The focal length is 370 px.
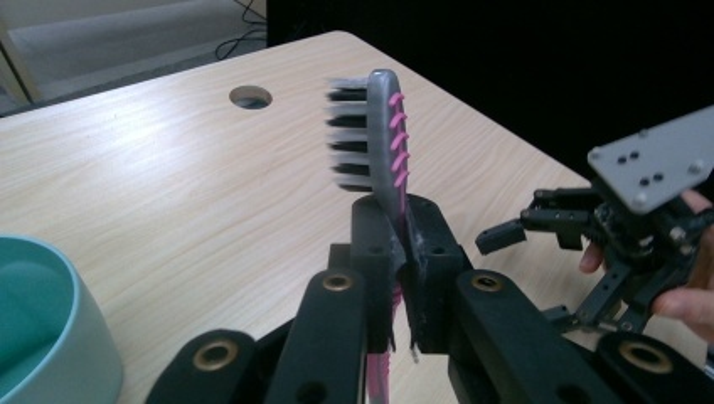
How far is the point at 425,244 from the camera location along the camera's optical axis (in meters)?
0.08

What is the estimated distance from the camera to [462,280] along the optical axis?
0.242 ft

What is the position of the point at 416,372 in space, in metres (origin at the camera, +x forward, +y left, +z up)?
(0.265, -0.043, -0.124)

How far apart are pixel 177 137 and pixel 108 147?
0.06 meters

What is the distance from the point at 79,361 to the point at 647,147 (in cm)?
32.7

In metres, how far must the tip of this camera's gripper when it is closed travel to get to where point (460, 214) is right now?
0.29

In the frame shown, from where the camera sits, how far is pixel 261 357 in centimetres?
6.4

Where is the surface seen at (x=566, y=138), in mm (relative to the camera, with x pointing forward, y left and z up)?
(878, -505, 153)

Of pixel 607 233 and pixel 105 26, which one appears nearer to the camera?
pixel 607 233

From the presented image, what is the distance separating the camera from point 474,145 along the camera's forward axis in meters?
0.47

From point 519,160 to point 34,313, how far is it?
48.6cm

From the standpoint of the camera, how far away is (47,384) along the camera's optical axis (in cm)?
14.2

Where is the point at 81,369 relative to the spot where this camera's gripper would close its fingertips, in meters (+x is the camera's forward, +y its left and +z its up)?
(0.048, 0.132, -0.067)

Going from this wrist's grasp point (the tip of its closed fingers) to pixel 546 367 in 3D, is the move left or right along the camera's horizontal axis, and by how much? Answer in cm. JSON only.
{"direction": "right", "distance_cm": 1.7}

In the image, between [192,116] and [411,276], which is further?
[192,116]

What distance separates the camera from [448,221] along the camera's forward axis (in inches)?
14.67

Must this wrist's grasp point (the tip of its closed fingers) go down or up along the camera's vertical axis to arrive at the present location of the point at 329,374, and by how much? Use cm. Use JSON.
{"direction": "down", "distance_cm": 1.7}

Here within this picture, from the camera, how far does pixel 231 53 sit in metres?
1.78

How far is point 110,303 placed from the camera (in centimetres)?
25.3

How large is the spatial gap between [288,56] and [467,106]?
26.6cm

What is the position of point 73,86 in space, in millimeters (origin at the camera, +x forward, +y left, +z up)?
(1372, 1076, 438)

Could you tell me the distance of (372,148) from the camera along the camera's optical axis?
0.09m

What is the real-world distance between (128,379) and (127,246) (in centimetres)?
10.2

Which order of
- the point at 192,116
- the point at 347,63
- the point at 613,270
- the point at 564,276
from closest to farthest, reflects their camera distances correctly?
the point at 613,270 → the point at 564,276 → the point at 192,116 → the point at 347,63

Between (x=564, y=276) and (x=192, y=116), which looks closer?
(x=564, y=276)

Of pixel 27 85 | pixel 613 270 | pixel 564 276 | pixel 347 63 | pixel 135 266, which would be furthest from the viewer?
pixel 27 85

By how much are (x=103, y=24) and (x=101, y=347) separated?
73.51 inches
